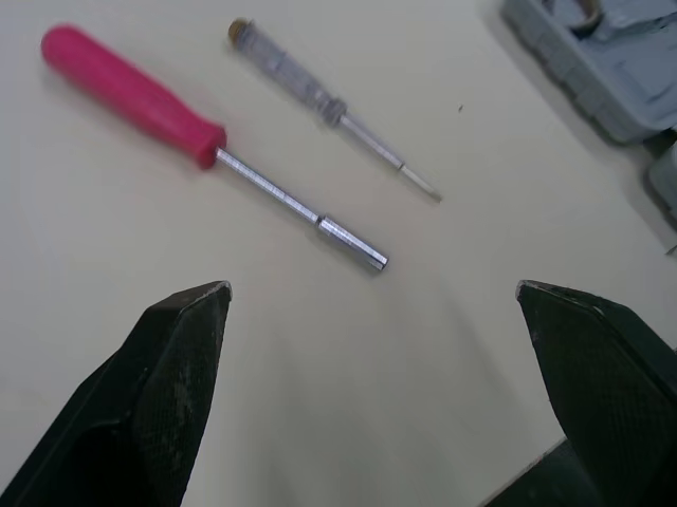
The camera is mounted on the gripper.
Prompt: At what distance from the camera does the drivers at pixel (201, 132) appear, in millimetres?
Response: 175 millimetres

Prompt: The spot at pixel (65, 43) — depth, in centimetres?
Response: 17.3 centimetres

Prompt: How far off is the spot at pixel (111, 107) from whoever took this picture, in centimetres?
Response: 19.2 centimetres

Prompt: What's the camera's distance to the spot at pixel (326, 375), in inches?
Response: 6.4 inches

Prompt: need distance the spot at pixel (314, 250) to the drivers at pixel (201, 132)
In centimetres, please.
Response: 7.0 centimetres

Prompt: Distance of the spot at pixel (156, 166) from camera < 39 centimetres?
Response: yep

